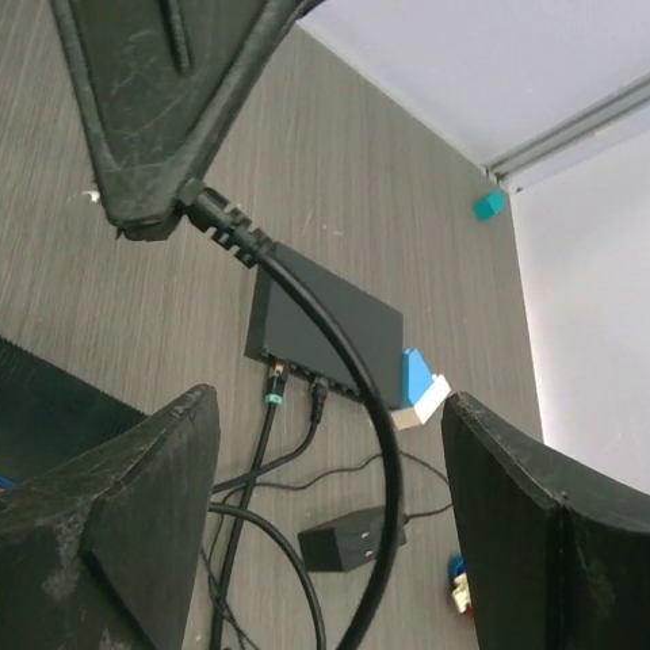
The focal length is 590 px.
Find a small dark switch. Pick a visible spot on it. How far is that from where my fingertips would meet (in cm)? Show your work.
Where the fingertips would meet: pixel (328, 403), depth ≈ 14.9 cm
Small dark switch: pixel (337, 542), depth ≈ 40.8 cm
Ahead = object depth - fingertip depth = 40.8 - 14.9 = 25.9 cm
Right of the fingertips ≈ 0.1 cm
Down from the fingertips ≈ 12.8 cm
Straight-line distance = √(ahead² + right² + down²) = √(25.9² + 0.1² + 12.8²) = 28.9 cm
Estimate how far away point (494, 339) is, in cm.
74.4
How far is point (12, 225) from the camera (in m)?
0.359
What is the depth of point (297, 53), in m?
0.628
